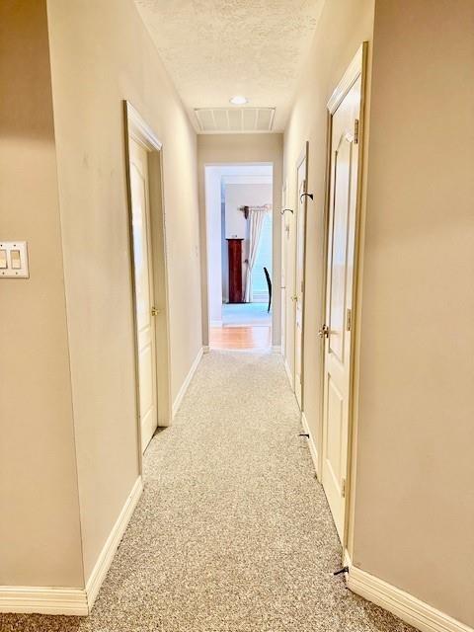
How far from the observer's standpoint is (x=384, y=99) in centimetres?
140

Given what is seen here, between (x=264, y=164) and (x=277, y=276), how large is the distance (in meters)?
1.43

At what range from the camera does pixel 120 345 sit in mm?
2066

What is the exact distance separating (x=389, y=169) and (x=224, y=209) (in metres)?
9.06

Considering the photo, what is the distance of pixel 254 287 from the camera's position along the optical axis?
34.5ft

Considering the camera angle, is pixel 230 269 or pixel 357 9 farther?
pixel 230 269

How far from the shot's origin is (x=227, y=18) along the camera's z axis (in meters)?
2.50

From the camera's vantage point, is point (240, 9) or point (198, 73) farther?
point (198, 73)

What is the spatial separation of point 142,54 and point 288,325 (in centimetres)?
286

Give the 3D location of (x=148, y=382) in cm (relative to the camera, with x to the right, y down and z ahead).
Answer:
(-65, 49, 305)

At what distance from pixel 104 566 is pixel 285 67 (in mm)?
3494

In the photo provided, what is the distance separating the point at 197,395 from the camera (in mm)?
3949

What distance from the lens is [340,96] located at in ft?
6.26

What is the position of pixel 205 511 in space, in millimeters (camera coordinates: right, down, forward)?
(-168, 1055, 2227)

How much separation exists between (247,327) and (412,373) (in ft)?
19.3

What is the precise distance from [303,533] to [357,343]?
1.08 meters

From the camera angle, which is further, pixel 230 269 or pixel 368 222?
pixel 230 269

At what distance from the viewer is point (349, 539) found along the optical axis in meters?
1.75

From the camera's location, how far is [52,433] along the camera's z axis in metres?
1.49

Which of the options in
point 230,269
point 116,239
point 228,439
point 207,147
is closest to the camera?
point 116,239

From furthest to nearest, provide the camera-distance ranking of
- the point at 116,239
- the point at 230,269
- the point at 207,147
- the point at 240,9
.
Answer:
the point at 230,269 > the point at 207,147 > the point at 240,9 > the point at 116,239

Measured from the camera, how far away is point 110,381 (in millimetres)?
1888

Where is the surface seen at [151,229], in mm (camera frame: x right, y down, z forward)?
(-630, -638, 3039)
